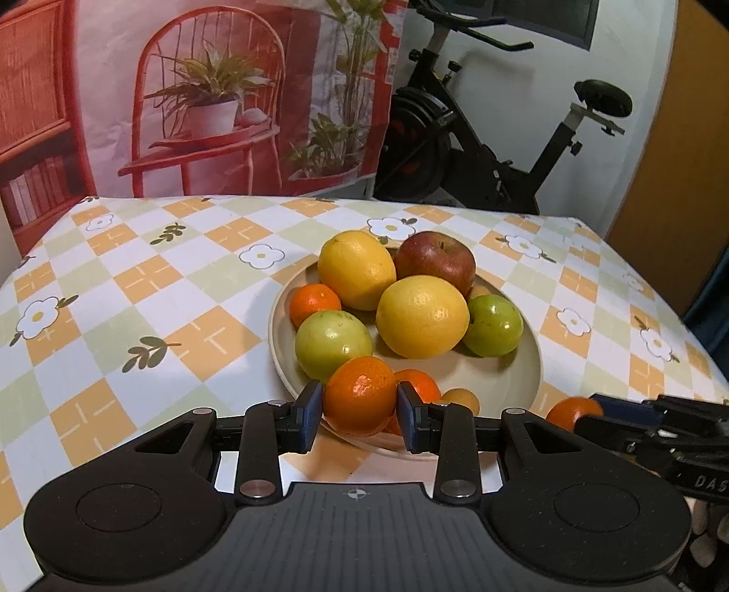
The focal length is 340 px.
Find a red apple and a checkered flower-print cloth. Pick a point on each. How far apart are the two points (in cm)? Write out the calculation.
Red apple: at (435, 262), depth: about 24.5 cm
Checkered flower-print cloth: at (151, 292), depth: about 26.0 cm
Difference in the image plane: about 23.9 cm
Depth difference = 26.0 - 24.5 = 1.5 cm
Straight-line distance = sqrt(difference in the image plane^2 + depth difference^2) = sqrt(23.9^2 + 1.5^2) = 23.9 cm
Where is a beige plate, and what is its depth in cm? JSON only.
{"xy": [524, 383], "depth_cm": 21.4}
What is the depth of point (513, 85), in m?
1.078
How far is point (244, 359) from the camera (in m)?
0.225
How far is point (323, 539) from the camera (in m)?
0.048
